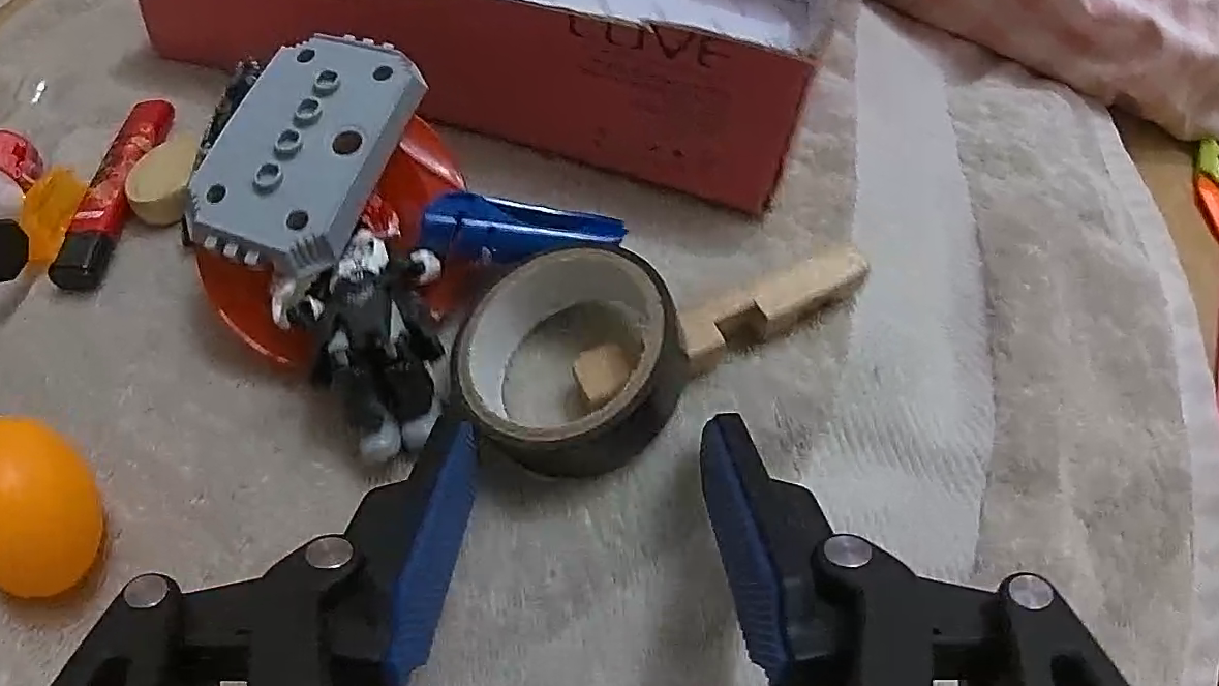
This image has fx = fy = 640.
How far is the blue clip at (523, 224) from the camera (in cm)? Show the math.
Real span ≈ 1.5 cm
Endpoints: (517, 264), (527, 203)
Apparent span = √((527 - 517)² + (264 - 203)²) = 62 px
Distance = focal length × real span / apparent span = 640 × 1.5 / 62 = 15.5 cm
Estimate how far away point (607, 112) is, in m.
0.173
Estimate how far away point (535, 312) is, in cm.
14.6
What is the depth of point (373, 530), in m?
0.081
